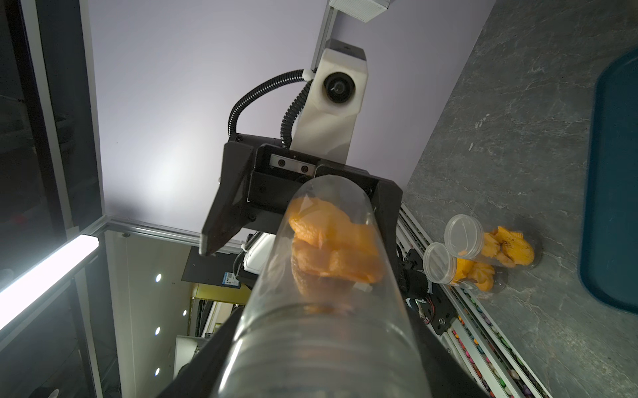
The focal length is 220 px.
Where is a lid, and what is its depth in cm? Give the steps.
Location: (439, 263)
Edges: (423, 261), (456, 264)
Size in pixels = √((456 - 423)² + (264 - 261)²) = 33 px
Actual size ≈ 5.7 cm
Depth = focal length · actual size / size in pixels = 220 · 5.7 / 33 = 38.0 cm
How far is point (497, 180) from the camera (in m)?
0.43
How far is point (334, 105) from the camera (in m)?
0.13
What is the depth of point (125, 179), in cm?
68.7
